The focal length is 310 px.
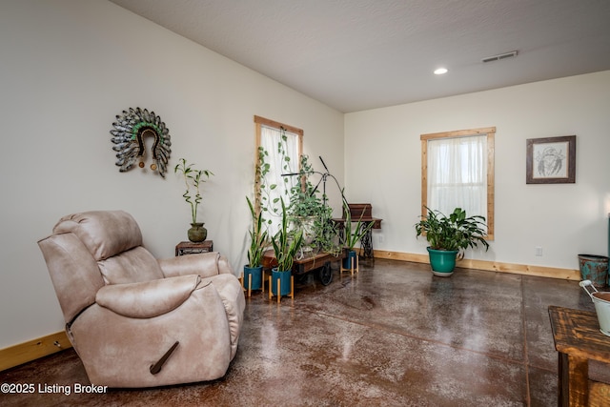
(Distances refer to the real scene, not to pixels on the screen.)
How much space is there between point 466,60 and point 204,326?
13.5ft

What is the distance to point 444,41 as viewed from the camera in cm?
335

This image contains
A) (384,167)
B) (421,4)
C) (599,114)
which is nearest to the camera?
(421,4)

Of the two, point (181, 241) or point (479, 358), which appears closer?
point (479, 358)

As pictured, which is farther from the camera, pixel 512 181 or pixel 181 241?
pixel 512 181

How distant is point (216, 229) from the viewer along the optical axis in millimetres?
3664

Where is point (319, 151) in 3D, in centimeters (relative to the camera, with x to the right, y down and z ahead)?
(27, -94, 557)

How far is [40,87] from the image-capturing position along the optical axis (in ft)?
7.57

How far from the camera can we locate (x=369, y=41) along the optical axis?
11.0 feet

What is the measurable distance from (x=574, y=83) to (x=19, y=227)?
6.48 meters

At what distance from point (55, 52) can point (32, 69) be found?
0.22m

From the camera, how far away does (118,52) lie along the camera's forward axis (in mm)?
2756

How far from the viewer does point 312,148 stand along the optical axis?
5.38m

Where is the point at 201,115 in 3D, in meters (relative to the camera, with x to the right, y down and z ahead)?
(-1.17, -0.99, 3.51)

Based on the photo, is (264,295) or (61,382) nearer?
(61,382)

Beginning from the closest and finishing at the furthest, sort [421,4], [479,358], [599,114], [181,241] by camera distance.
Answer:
[479,358]
[421,4]
[181,241]
[599,114]

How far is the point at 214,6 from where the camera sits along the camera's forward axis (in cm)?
275

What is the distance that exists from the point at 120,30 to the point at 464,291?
15.1 ft

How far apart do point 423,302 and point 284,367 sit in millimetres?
1955

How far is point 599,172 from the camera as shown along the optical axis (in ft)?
13.9

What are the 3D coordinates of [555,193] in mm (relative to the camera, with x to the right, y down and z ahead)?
(3640, -139, 4516)

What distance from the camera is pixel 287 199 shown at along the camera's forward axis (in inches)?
185

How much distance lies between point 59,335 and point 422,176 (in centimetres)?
525
